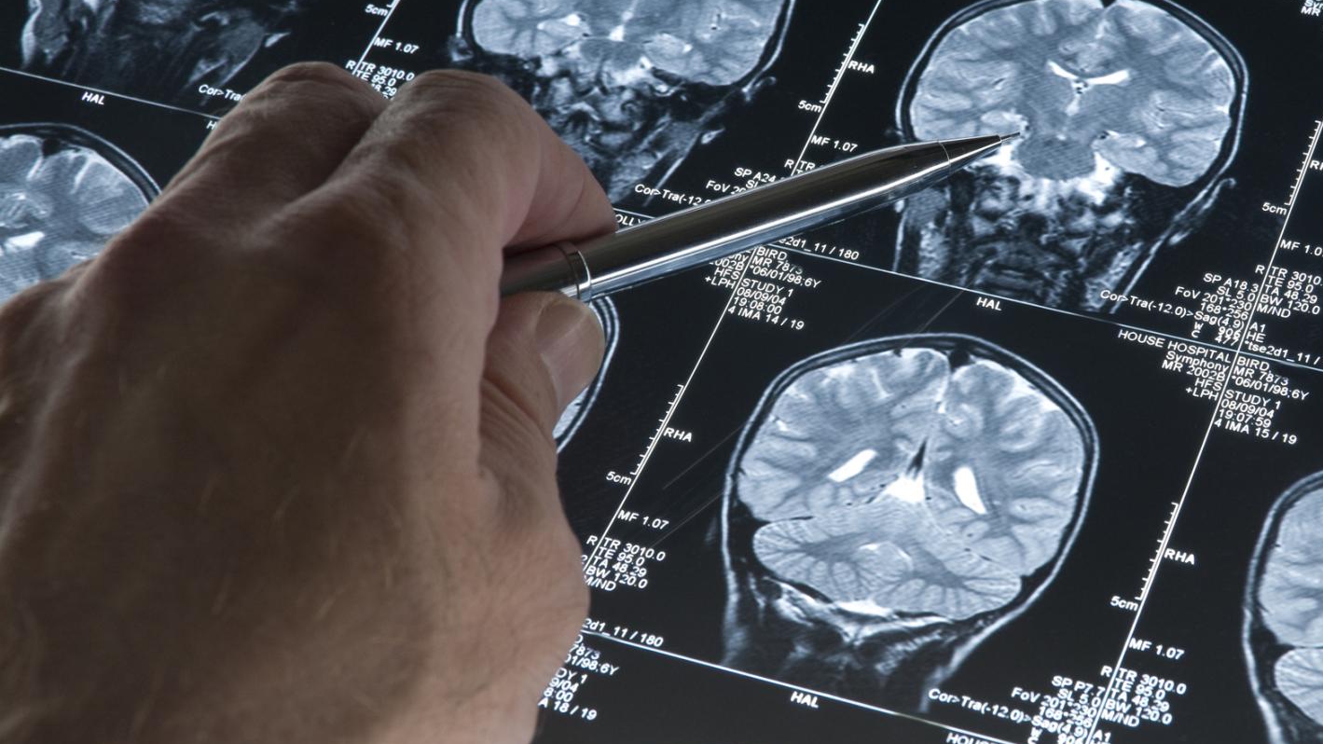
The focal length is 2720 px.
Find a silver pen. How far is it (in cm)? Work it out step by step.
Location: (737, 222)
Opposite edges: (500, 290), (1015, 136)
Size in pixels = sqrt((1015 - 500)^2 + (290 - 136)^2) = 538 px
Physical size ≈ 7.5 cm
Distance = focal length * physical size / size in pixels = 2720 * 7.5 / 538 = 37.9 cm
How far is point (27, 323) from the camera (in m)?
0.307
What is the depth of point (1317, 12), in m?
0.456
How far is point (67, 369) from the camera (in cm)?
29.8
